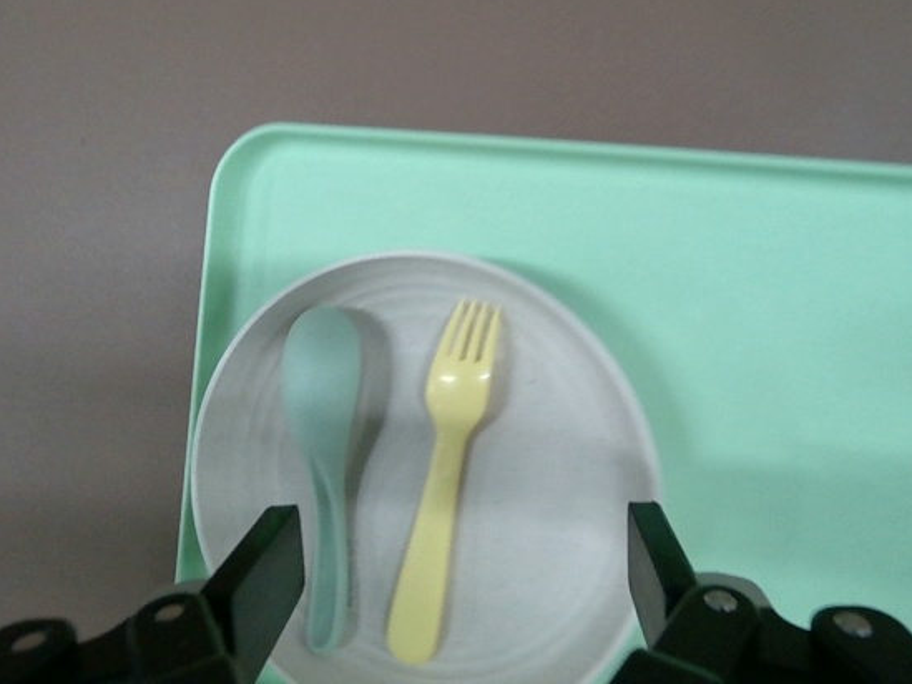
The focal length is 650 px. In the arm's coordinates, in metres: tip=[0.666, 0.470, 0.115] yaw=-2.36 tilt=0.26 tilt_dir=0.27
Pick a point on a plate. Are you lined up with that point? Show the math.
Plate: pixel (560, 459)
Going straight down, the gripper lands at: (537, 434)
Error right in the image: about 0.009 m
Error up in the image: about -0.011 m
Image right, in the arm's axes = (cos(yaw), sin(yaw)) = (cos(-2.36), sin(-2.36)) = (-0.710, -0.704)
Image up, in the arm's axes = (-sin(yaw), cos(yaw)) = (0.704, -0.710)
Move = error right * image right + error up * image up = 0.009 * (-0.710, -0.704) + (-0.011) * (0.704, -0.710) = (-0.014, 0.001) m
Target = tip + move = (0.666, 0.470) + (-0.014, 0.001) = (0.652, 0.471) m
Length of the move = sqrt((-0.014)^2 + 0.001^2) = 0.014 m
Lined up (within 0.02 m)? 0.014 < 0.02, so yes
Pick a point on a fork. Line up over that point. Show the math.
Fork: pixel (460, 369)
Going straight down, the gripper lands at: (537, 434)
Error right in the image: about -0.028 m
Error up in the image: about 0.028 m
Image right, in the arm's axes = (cos(yaw), sin(yaw)) = (cos(-2.36), sin(-2.36)) = (-0.710, -0.704)
Image up, in the arm's axes = (-sin(yaw), cos(yaw)) = (0.704, -0.710)
Move = error right * image right + error up * image up = -0.028 * (-0.710, -0.704) + 0.028 * (0.704, -0.710) = (0.040, 0.000) m
Target = tip + move = (0.666, 0.470) + (0.040, 0.000) = (0.706, 0.470) m
Length of the move = sqrt(0.040^2 + 0.000^2) = 0.040 m
Lined up before moving (within 0.02 m)? 0.040 >= 0.02, so no
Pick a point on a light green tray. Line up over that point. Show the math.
Light green tray: pixel (814, 322)
Going straight down, the gripper lands at: (537, 434)
Error right in the image: about 0.109 m
Error up in the image: about 0.045 m
Image right, in the arm's axes = (cos(yaw), sin(yaw)) = (cos(-2.36), sin(-2.36)) = (-0.710, -0.704)
Image up, in the arm's axes = (-sin(yaw), cos(yaw)) = (0.704, -0.710)
Move = error right * image right + error up * image up = 0.109 * (-0.710, -0.704) + 0.045 * (0.704, -0.710) = (-0.046, -0.109) m
Target = tip + move = (0.666, 0.470) + (-0.046, -0.109) = (0.620, 0.361) m
Length of the move = sqrt((-0.046)^2 + (-0.109)^2) = 0.118 m
Lined up before moving (within 0.02 m)? 0.118 >= 0.02, so no
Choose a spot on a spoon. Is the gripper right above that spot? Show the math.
Spoon: pixel (321, 352)
Going straight down, the gripper lands at: (537, 434)
Error right in the image: about -0.082 m
Error up in the image: about 0.035 m
Image right, in the arm's axes = (cos(yaw), sin(yaw)) = (cos(-2.36), sin(-2.36)) = (-0.710, -0.704)
Image up, in the arm's axes = (-sin(yaw), cos(yaw)) = (0.704, -0.710)
Move = error right * image right + error up * image up = -0.082 * (-0.710, -0.704) + 0.035 * (0.704, -0.710) = (0.083, 0.033) m
Target = tip + move = (0.666, 0.470) + (0.083, 0.033) = (0.749, 0.503) m
Length of the move = sqrt(0.083^2 + 0.033^2) = 0.089 m
Lined up (within 0.02 m)? 0.089 >= 0.02, so no
